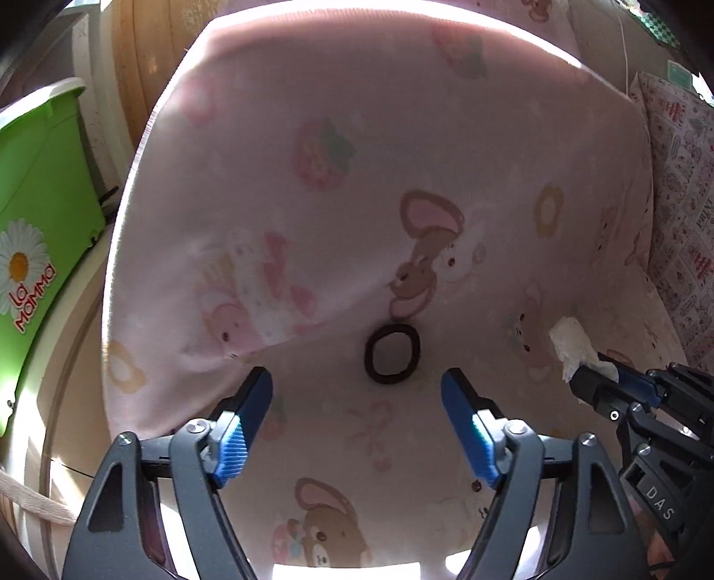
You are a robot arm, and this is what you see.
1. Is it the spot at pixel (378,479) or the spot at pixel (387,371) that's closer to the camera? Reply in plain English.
That would be the spot at pixel (378,479).
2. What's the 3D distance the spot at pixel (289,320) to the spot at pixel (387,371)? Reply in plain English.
Around 78 mm.
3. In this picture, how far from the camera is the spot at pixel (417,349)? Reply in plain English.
I'd say 170 mm.
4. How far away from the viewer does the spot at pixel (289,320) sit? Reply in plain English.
It's 121 mm away.
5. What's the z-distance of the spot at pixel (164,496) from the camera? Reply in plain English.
Close to 110 mm.
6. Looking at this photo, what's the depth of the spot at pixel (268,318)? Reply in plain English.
That's 120 mm.
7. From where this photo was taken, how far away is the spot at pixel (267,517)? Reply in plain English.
Close to 112 mm.
